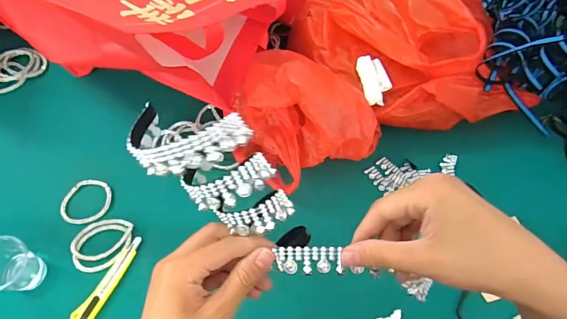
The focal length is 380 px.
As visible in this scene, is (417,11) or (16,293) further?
(417,11)

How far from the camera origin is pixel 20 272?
493mm

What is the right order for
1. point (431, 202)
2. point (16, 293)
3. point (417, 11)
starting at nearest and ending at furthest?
point (431, 202) < point (16, 293) < point (417, 11)

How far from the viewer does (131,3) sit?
43.3 cm

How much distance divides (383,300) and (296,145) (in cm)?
24.3

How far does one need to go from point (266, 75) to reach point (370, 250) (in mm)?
333

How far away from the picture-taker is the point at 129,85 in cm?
65.4

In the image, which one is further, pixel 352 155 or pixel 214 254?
pixel 352 155

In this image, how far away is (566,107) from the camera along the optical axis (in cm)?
60.0

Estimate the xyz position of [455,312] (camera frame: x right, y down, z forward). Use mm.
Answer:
(225, 201, 498)

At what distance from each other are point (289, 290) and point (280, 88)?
0.914 feet

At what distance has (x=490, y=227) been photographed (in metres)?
0.226

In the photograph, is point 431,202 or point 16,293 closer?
point 431,202

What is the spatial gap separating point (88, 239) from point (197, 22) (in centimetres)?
33.6

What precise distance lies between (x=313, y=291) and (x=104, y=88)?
0.480 metres

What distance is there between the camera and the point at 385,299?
51.1cm

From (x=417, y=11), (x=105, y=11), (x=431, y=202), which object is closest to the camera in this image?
(x=431, y=202)

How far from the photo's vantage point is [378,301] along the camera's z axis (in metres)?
0.511

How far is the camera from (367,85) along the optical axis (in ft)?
1.881

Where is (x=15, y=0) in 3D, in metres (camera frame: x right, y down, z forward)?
(-0.357, -0.212, 0.508)

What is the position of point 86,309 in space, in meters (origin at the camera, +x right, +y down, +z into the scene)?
(-0.252, 0.192, 0.487)

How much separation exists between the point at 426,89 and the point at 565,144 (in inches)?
10.46

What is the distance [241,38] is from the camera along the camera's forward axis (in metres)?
0.583
